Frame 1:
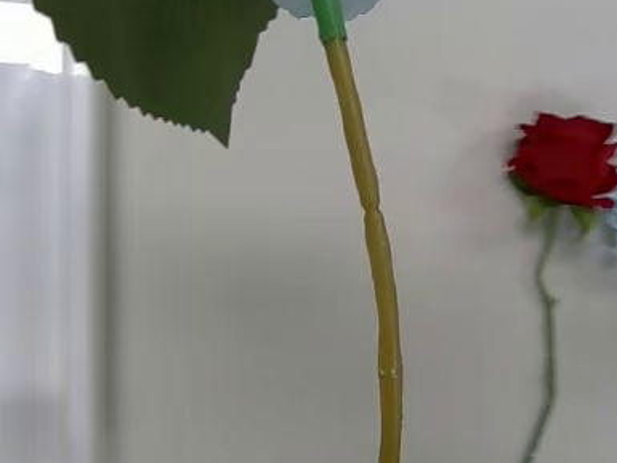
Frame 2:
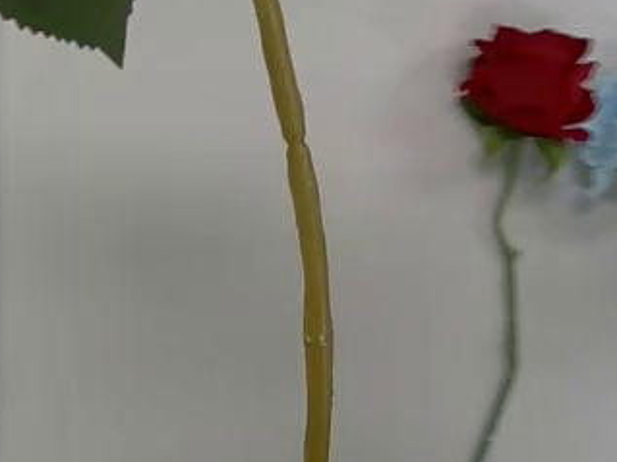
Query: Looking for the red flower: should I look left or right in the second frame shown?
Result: right
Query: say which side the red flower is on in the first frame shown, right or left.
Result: right
